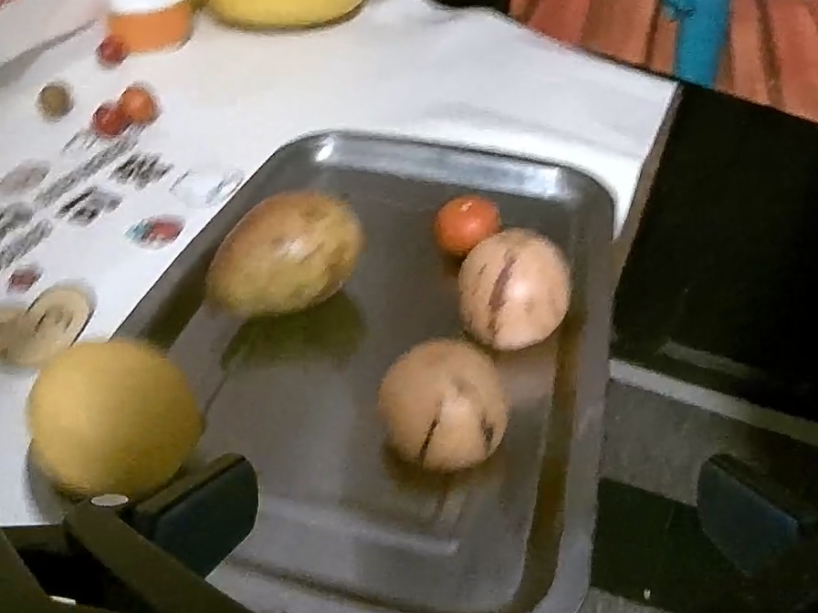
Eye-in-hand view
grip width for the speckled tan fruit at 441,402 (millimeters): 44
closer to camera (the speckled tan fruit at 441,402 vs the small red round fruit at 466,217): speckled tan fruit
